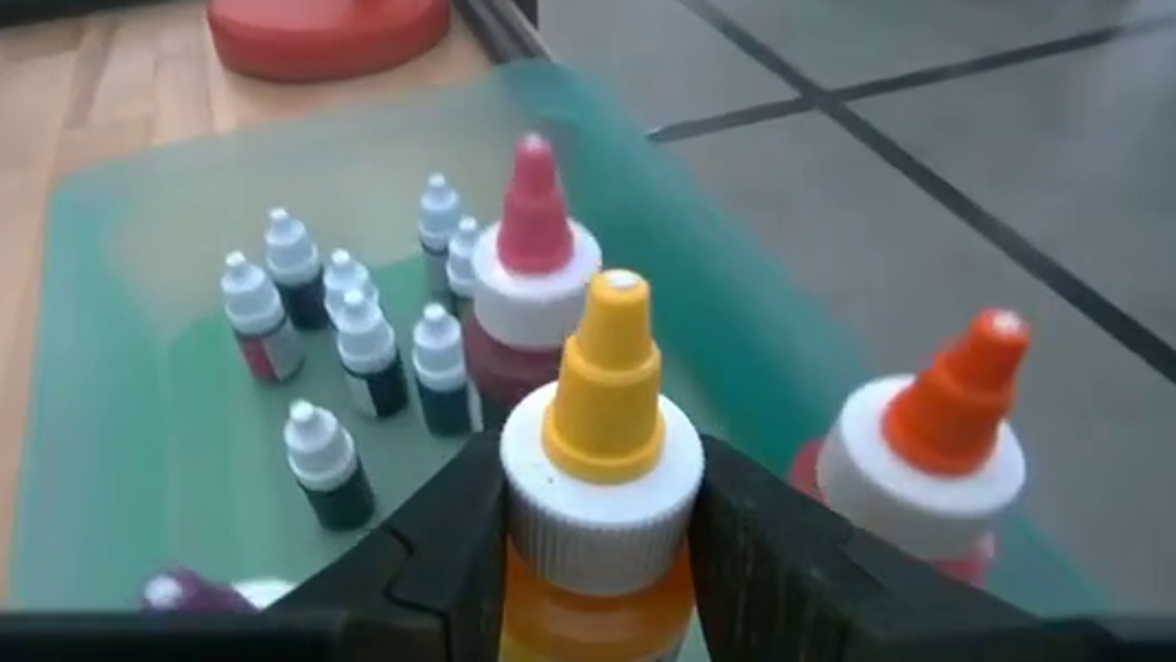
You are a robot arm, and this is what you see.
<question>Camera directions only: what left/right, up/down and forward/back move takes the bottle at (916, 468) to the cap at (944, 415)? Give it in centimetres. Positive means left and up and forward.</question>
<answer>-0.2, 0.8, -0.4</answer>
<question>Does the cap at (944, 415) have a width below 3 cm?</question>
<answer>Yes</answer>
